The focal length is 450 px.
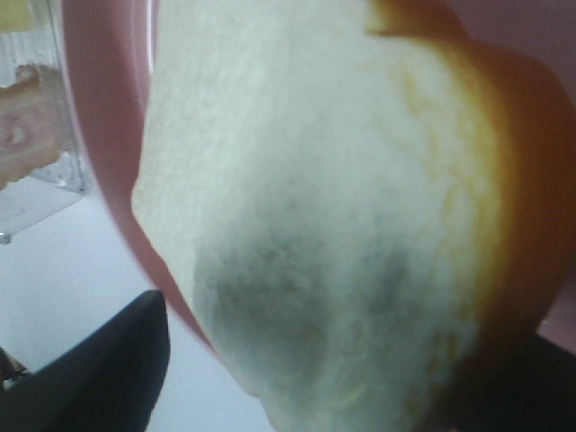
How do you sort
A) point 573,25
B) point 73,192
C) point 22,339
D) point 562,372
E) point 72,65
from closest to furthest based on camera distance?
point 562,372 → point 573,25 → point 72,65 → point 73,192 → point 22,339

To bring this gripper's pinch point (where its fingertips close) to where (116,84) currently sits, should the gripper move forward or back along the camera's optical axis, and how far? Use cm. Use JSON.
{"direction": "forward", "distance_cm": 5.4}

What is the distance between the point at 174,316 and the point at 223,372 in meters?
0.078

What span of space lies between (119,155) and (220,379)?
0.432ft

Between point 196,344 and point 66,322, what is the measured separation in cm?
14.6

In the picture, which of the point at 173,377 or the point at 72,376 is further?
the point at 173,377

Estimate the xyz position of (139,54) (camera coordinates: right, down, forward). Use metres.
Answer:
(-0.057, -0.055, 0.172)

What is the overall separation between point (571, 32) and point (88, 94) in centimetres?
15.4

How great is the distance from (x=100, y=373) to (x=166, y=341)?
1.46 inches

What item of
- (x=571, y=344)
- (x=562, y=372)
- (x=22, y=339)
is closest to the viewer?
(x=562, y=372)

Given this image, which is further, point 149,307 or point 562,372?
point 149,307

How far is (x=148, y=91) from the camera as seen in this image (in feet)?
0.577

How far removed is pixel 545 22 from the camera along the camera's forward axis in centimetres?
10.0

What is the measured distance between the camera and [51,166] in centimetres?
23.6

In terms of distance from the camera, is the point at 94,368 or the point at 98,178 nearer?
the point at 94,368

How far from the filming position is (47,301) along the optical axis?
0.337 metres

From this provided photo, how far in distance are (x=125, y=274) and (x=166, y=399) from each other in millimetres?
86

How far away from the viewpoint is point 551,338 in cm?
12.2

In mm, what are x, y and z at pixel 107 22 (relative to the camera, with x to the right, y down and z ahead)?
(-65, -64, 165)

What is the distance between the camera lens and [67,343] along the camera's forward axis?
0.344 metres

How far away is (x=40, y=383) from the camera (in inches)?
2.92

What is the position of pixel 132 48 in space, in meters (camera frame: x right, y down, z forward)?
(-0.059, -0.057, 0.172)

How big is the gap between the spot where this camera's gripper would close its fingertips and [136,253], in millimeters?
82

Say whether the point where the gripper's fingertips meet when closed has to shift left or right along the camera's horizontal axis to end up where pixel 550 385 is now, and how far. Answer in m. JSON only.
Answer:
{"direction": "right", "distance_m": 0.041}

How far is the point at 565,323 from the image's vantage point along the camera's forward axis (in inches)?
4.69

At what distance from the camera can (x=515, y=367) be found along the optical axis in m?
0.078

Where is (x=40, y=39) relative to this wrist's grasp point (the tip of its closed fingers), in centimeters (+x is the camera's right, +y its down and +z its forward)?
(-12.1, -10.9, 10.1)
